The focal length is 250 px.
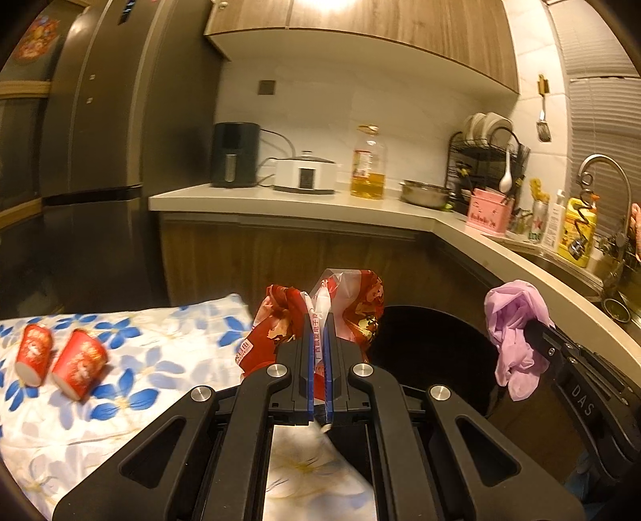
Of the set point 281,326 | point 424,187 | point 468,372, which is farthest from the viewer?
point 424,187

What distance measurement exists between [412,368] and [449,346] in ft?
0.248

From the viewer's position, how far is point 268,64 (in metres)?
0.996

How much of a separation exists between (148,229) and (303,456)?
33.10 inches

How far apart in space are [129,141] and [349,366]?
32.93 inches

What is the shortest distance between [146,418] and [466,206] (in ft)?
4.493

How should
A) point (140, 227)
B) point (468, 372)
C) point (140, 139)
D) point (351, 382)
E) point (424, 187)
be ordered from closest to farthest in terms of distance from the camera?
point (351, 382), point (468, 372), point (140, 139), point (140, 227), point (424, 187)

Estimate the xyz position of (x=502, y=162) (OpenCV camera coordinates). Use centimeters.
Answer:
(94.3, -51.2, 94.1)

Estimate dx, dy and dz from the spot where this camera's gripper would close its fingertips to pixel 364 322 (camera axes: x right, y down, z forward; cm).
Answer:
(2.7, 0.0, 0.9)

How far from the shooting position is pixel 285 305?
0.133 meters

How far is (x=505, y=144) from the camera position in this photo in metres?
0.818

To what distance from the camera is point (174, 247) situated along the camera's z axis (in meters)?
0.783

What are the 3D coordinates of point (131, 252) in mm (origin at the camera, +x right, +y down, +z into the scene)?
(-620, -33, 648)

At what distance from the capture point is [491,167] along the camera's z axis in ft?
3.235

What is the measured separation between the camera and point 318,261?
0.815 m

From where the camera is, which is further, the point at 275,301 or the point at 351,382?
the point at 275,301

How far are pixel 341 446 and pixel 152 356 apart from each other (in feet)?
0.945

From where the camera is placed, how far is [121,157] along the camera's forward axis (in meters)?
0.530

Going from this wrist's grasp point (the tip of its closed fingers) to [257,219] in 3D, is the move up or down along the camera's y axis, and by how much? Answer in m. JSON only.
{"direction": "up", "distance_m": 0.170}

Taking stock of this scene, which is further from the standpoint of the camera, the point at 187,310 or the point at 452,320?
the point at 187,310

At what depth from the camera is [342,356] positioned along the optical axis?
0.293 ft

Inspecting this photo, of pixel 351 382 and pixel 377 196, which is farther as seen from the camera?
pixel 377 196

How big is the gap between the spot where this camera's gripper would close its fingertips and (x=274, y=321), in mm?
25

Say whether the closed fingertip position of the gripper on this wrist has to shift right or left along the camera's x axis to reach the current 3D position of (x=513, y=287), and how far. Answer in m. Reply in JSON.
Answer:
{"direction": "right", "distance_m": 0.146}

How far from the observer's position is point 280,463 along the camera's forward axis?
0.614 feet

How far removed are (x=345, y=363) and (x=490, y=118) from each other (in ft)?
4.042

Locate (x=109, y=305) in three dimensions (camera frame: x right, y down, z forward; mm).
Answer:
(-849, 177, 725)
